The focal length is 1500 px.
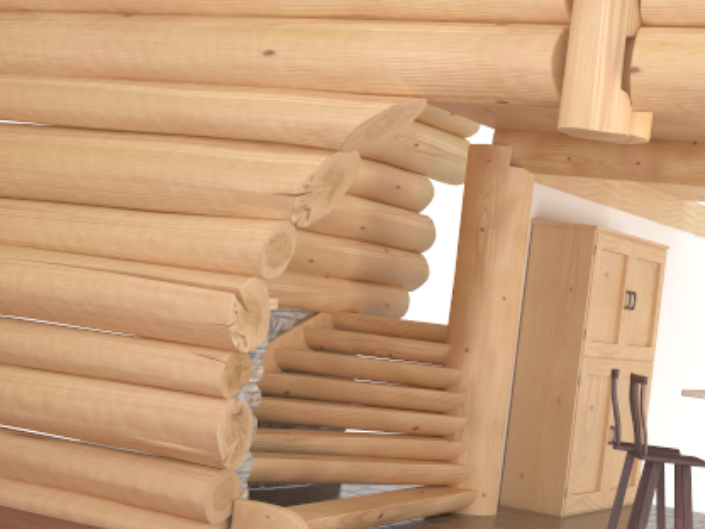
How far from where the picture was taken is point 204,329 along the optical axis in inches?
356

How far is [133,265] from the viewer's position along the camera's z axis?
371 inches

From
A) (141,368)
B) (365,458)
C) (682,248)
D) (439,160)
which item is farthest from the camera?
(682,248)

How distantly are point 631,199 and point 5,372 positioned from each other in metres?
6.93

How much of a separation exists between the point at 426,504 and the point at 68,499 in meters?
2.66

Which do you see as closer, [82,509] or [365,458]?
[82,509]

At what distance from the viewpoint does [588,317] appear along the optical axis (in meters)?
12.3

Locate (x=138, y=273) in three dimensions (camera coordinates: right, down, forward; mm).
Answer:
(-1309, 59, 9330)

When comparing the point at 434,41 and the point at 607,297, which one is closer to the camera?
the point at 434,41

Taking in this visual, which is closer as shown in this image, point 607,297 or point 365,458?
point 365,458

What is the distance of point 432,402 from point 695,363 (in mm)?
6039

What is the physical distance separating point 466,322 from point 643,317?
2.45 m

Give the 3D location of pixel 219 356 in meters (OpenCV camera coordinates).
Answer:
(-0.79, 0.55, 9.04)

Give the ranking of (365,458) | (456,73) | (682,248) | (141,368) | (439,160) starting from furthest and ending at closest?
(682,248) > (439,160) > (365,458) > (141,368) > (456,73)

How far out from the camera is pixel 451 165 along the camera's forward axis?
13.7 m

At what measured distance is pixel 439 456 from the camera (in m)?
11.6

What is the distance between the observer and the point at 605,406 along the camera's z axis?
42.4 ft

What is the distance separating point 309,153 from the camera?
8956 millimetres

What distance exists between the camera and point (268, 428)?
11.9m

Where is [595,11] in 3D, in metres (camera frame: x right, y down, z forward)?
(1.28, -1.33, 7.83)

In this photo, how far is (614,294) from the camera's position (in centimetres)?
1283

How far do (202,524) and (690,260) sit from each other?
28.8 ft

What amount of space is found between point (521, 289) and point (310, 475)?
2765 millimetres
